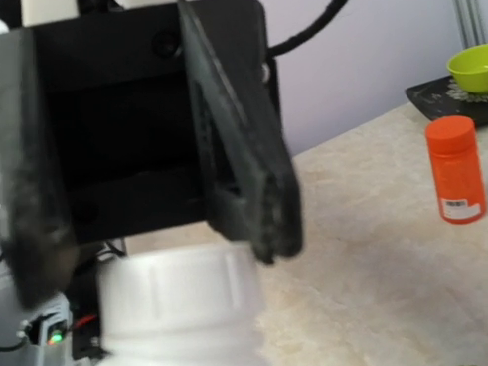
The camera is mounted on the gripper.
Of the white cap at (188, 288) and the bottle at (451, 136), the more compact one in real life is the white cap.
Toward the white cap at (188, 288), the bottle at (451, 136) must move in the image in this vertical direction: down.
If the bottle at (451, 136) were picked up and set down at the white cap at (188, 288), it would have traveled across the image to the left.
the bottle at (451, 136) is the destination; in depth from the camera, the white cap at (188, 288) goes farther
